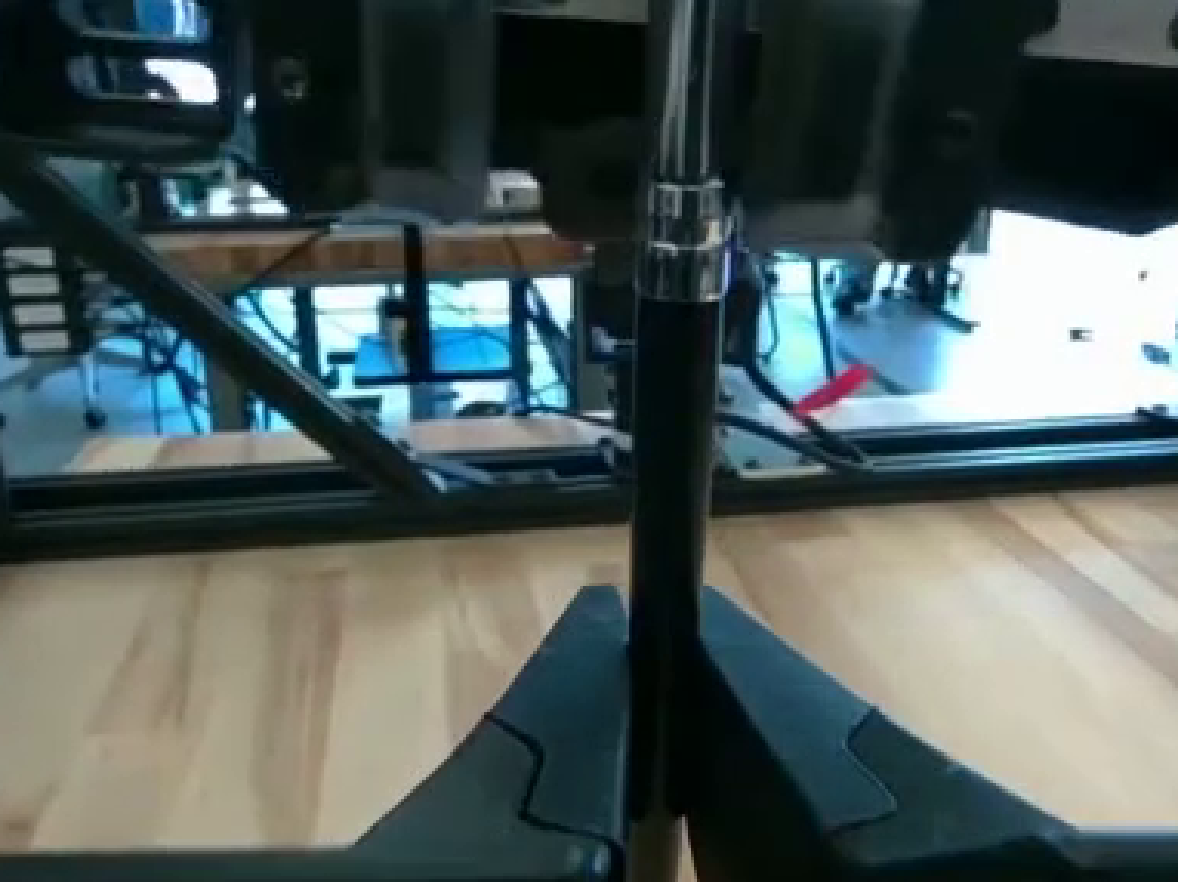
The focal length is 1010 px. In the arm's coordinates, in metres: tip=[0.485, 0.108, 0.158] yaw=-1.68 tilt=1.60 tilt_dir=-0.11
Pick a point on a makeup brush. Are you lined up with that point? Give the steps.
Makeup brush: at (667, 322)
Going straight down, the gripper lands: below the picture
Gap right in the picture: about 0.000 m
Gap up in the picture: about -0.007 m (measured in the arm's xy plane; from this camera angle, the point appears above the landing spot)
Picture right, in the arm's axes = (cos(yaw), sin(yaw)) = (cos(-1.68), sin(-1.68)) = (-0.109, -0.994)
Picture up, in the arm's axes = (-sin(yaw), cos(yaw)) = (0.994, -0.109)
Move = gap right * picture right + gap up * picture up = 0.000 * (-0.109, -0.994) + (-0.007) * (0.994, -0.109) = (-0.007, 0.001) m
New position = tip + move = (0.485, 0.108) + (-0.007, 0.001) = (0.478, 0.109) m
Length of the move = sqrt((-0.007)^2 + 0.001^2) = 0.007 m
Lined up (within 0.02 m)? 0.007 < 0.02, so yes
